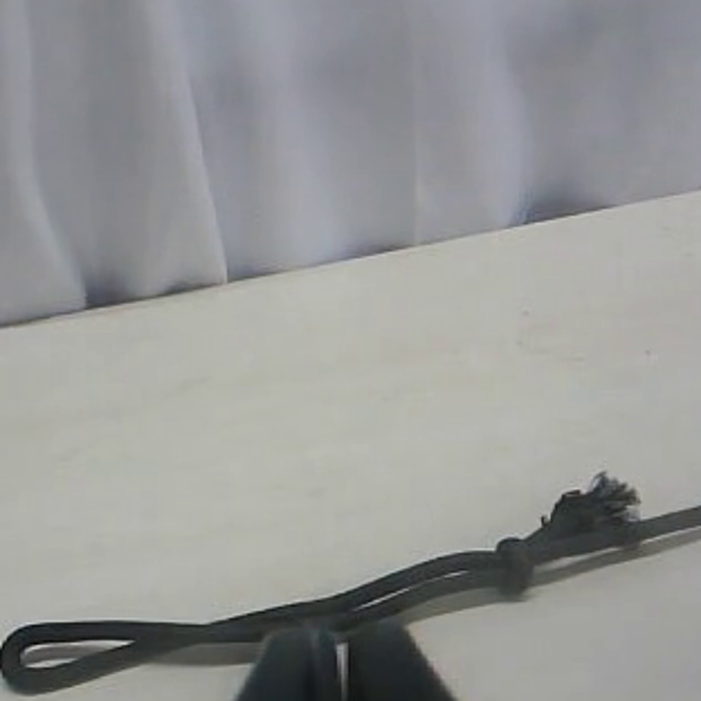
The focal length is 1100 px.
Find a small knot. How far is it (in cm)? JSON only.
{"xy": [508, 551], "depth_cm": 41.7}
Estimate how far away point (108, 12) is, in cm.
58.9
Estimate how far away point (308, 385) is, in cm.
56.5
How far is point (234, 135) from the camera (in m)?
0.65
